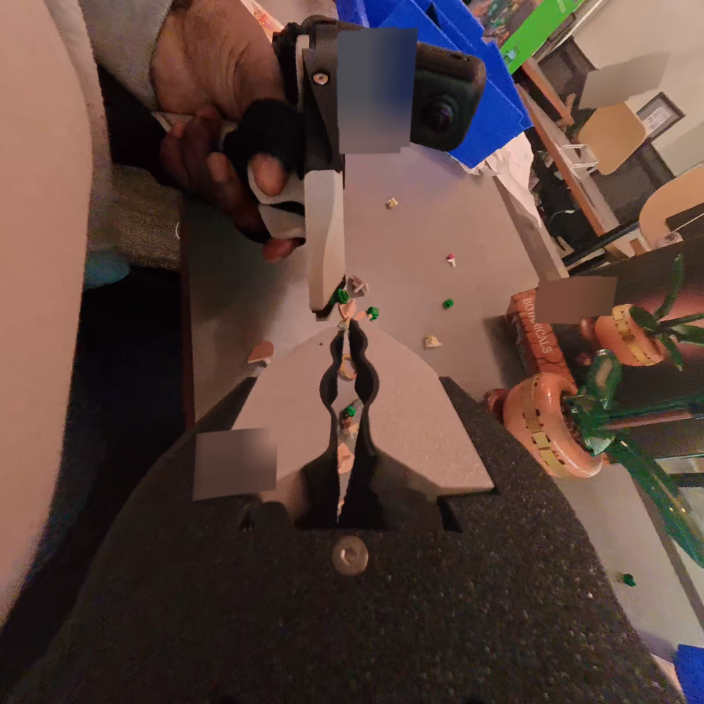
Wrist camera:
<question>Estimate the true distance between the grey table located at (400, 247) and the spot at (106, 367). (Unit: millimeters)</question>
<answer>They're about 270 millimeters apart.</answer>
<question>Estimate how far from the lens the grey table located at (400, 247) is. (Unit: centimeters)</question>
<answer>About 31 centimeters.</answer>
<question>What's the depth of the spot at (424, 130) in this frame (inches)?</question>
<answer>Looks like 7 inches.</answer>
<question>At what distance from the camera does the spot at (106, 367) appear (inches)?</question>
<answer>Looks like 8 inches.</answer>
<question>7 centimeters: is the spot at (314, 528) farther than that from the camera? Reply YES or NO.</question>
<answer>YES</answer>
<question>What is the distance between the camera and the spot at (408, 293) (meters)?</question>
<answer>0.29 meters.</answer>
